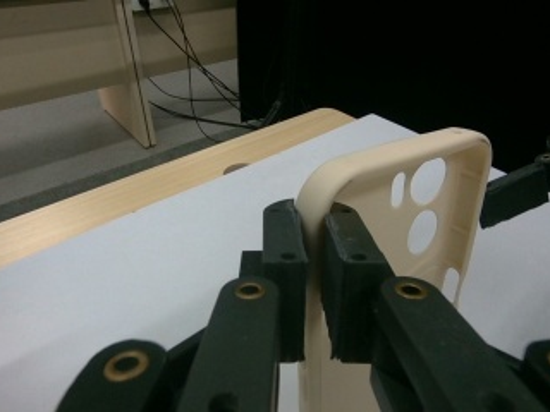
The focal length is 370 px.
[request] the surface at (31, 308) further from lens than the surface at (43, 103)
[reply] No
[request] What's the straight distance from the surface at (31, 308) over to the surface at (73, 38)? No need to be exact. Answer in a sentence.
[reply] They're about 55 inches apart.
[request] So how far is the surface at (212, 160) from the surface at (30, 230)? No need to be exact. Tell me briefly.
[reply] 9 inches or so.
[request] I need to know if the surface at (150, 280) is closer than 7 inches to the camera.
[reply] No
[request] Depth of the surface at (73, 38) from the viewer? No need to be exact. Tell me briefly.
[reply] Roughly 54 inches.
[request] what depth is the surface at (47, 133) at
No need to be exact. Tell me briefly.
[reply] About 75 inches.
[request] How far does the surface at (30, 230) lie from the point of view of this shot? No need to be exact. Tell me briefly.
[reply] 16 inches or so.
